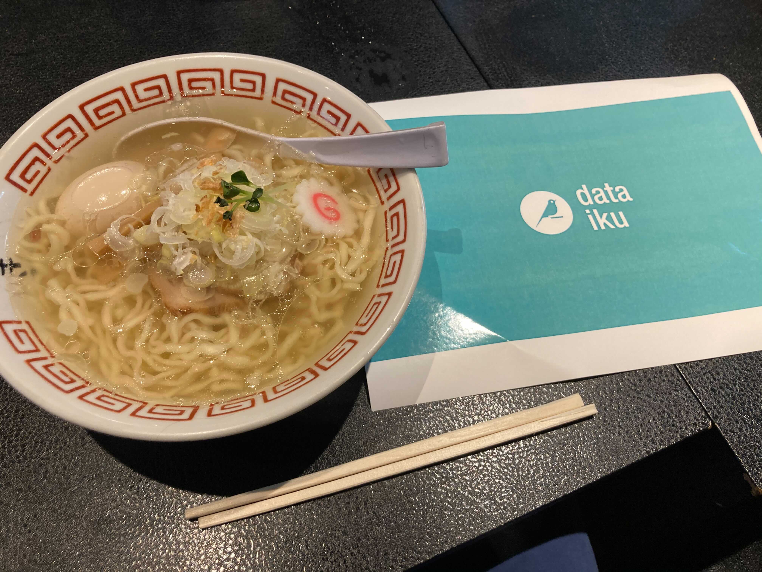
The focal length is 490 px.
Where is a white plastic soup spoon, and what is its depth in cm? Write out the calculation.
Location: (344, 147)
Edges: (127, 133), (445, 152)
Span in the image = √((445 − 127)² + (152 − 133)²) = 319 px
Real span ≈ 16.1 cm
Distance = focal length × real span ÷ span in the image = 490 × 16.1 ÷ 319 = 24.7 cm
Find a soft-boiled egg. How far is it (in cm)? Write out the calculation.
Location: (101, 197)
Edges: (65, 223), (144, 167)
Span in the image = √((144 − 65)² + (223 − 167)²) = 97 px
Real span ≈ 5.3 cm
Distance = focal length × real span ÷ span in the image = 490 × 5.3 ÷ 97 = 26.8 cm
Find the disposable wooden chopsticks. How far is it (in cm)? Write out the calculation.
Location: (392, 455)
Edges: (185, 515), (581, 399)
Span in the image = √((581 − 185)² + (515 − 399)²) = 413 px
Real span ≈ 20.7 cm
Distance = focal length × real span ÷ span in the image = 490 × 20.7 ÷ 413 = 24.6 cm
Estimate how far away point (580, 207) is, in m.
0.314
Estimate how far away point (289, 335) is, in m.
0.264
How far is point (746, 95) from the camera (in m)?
0.361
